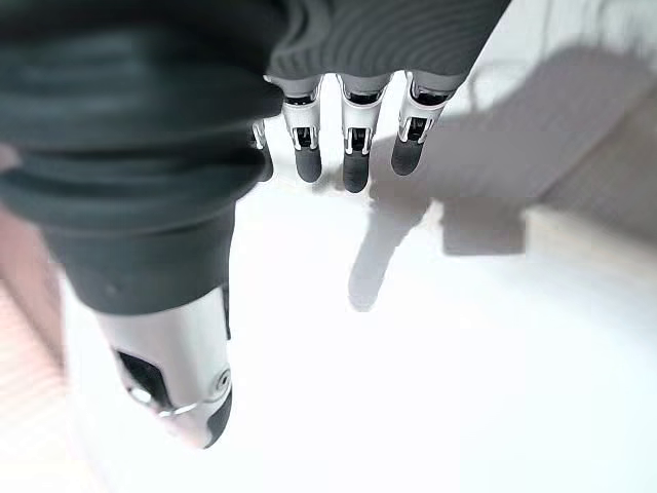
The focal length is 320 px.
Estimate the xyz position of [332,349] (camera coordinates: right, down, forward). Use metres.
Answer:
(0.017, 0.078, 0.287)

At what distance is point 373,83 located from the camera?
0.407 feet

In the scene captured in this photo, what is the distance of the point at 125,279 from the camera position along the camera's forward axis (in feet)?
0.213

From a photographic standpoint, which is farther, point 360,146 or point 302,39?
point 360,146

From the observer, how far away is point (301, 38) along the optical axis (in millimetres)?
69

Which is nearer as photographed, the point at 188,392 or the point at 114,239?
the point at 114,239

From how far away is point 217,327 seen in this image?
8.1 centimetres

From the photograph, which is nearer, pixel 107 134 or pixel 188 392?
pixel 107 134

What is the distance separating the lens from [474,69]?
0.243m

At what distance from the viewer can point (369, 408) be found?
0.271 meters

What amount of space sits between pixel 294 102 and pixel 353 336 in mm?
197

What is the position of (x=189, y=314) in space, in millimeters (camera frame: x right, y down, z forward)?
(-28, 12, 74)

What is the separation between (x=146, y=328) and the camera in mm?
72

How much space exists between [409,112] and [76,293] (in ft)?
0.434

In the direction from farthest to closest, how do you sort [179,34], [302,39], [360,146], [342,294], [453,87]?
[342,294] > [360,146] > [453,87] > [302,39] > [179,34]

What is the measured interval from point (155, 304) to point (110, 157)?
0.099ft

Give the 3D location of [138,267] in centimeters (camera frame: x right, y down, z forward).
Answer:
(-3.4, 0.1, 6.4)

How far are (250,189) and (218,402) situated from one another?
0.199 ft

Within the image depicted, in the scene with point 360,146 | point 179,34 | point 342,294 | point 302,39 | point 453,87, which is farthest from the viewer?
point 342,294

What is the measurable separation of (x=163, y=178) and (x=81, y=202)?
0.014 meters

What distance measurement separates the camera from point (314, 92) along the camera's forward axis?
13.9cm

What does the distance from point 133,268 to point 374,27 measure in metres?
0.070

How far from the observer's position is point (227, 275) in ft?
0.259
